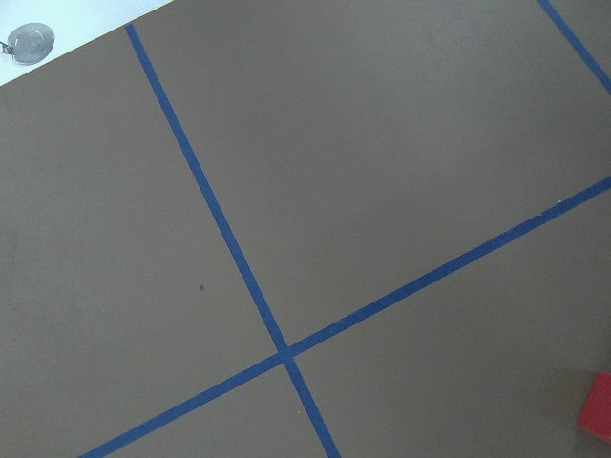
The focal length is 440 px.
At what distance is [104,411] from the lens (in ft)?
1.34

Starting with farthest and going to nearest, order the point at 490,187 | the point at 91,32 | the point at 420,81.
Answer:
the point at 91,32, the point at 420,81, the point at 490,187

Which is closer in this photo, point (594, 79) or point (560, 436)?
point (560, 436)

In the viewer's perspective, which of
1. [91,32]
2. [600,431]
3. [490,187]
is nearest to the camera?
[600,431]

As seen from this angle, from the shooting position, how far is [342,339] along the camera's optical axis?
40.6 centimetres

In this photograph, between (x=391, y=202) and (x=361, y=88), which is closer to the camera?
(x=391, y=202)

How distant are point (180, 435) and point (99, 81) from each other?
0.38m

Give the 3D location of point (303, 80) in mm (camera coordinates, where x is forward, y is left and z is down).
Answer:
(466, 3, -158)

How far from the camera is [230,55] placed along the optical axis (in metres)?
0.48

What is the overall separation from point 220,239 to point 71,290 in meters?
0.15

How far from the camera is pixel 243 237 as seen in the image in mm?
434

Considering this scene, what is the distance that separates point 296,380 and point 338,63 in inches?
12.68

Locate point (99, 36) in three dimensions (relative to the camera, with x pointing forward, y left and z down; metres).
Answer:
(0.498, 0.232, -0.219)

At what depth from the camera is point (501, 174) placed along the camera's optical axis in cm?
42.9

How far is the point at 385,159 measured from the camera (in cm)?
44.1

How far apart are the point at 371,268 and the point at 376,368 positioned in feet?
0.30

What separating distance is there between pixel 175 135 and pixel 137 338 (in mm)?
208

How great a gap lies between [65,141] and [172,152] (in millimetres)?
119

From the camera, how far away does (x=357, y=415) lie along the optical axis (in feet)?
1.28

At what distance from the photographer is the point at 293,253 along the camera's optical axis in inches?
16.80

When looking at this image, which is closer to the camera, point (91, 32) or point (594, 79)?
point (594, 79)

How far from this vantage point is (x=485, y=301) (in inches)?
15.90

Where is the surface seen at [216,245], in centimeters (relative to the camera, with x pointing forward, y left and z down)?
(43.4, 8.7, 1.5)
